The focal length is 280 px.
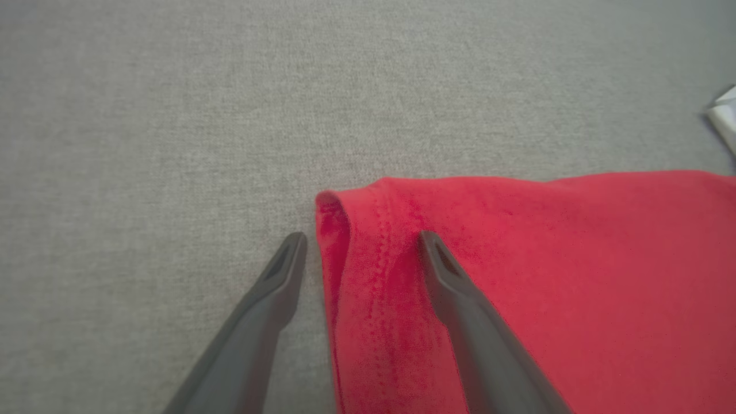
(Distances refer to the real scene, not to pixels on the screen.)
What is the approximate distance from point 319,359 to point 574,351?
0.091 m

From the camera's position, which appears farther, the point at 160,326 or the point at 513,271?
the point at 513,271

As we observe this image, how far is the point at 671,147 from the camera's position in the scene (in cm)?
17.1

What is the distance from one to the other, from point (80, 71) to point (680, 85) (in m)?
0.392

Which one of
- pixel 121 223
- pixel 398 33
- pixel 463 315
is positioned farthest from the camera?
pixel 398 33

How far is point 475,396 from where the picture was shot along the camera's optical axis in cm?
6.1

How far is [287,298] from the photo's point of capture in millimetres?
81

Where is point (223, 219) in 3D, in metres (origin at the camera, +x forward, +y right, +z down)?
(0.101, -0.053, 0.001)

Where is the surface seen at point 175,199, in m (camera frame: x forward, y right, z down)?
(0.101, -0.071, -0.006)

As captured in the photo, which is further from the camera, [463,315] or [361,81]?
[361,81]

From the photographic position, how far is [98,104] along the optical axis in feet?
0.365

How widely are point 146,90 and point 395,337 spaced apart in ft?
0.469

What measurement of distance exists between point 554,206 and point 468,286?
0.224 feet

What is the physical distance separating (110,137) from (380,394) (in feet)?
0.451

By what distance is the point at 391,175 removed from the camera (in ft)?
0.397

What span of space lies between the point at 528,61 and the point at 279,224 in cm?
18.4

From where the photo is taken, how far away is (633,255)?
4.72 inches

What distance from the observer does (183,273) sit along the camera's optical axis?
0.092 meters

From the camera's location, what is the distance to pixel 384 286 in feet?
0.315

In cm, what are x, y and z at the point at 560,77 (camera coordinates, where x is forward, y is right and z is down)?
(17.7, 12.2, -8.9)

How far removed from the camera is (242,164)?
111mm

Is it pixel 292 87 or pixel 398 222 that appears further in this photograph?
pixel 292 87

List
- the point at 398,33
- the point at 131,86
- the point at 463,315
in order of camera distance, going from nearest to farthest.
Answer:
the point at 463,315, the point at 131,86, the point at 398,33
